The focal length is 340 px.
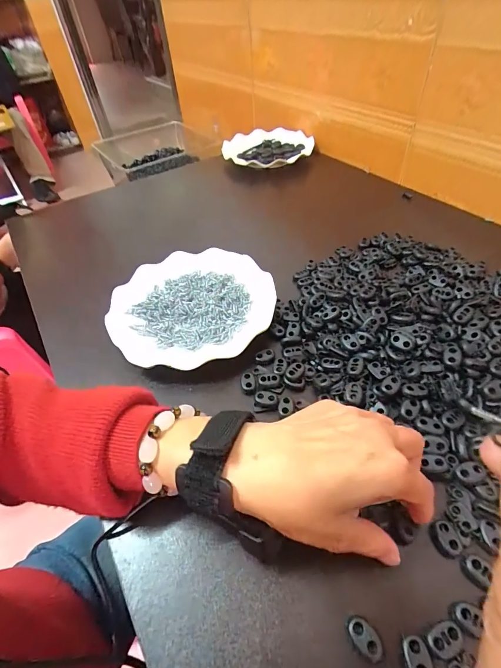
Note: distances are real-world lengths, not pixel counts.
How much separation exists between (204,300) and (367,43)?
634 millimetres

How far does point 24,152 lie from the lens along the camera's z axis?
78.94 inches

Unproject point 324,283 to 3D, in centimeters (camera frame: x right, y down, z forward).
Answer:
(8.5, -5.8, 39.1)

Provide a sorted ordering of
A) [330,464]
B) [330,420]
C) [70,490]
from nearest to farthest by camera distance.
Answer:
[330,464] → [330,420] → [70,490]

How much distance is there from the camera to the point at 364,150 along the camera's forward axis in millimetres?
858

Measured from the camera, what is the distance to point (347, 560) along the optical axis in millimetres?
230

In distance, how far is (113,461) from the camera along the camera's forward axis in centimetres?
23.0

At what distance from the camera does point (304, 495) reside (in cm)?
17.6

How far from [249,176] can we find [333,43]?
0.955 feet

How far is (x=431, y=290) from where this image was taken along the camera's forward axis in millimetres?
370

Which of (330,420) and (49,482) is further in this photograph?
(49,482)

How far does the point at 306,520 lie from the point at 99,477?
5.61 inches

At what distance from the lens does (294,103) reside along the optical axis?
0.720 m

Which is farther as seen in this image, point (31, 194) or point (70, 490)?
point (31, 194)

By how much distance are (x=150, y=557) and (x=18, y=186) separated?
8.203 ft

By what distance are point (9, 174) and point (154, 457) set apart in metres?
2.513

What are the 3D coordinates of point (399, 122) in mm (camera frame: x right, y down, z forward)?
(343, -487, 786)

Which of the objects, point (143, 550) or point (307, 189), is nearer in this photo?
point (143, 550)

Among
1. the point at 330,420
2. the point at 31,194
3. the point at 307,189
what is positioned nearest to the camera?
the point at 330,420

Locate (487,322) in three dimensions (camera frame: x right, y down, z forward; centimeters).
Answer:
(22.9, -1.1, 33.0)

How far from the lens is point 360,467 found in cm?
18.1

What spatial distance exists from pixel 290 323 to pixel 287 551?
207mm

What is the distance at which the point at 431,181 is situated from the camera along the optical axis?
57.2cm
